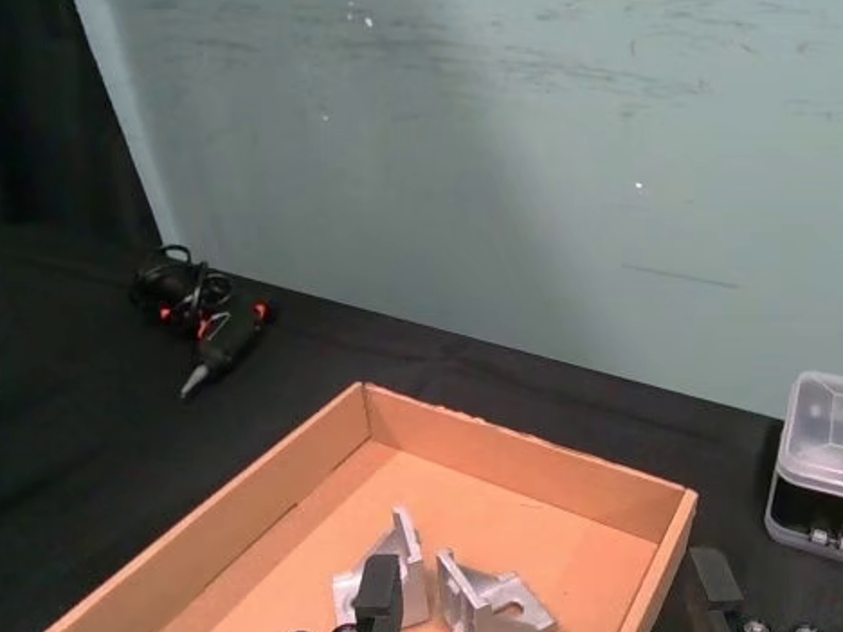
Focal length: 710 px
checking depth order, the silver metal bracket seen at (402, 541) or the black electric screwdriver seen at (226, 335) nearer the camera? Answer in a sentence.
That would be the silver metal bracket.
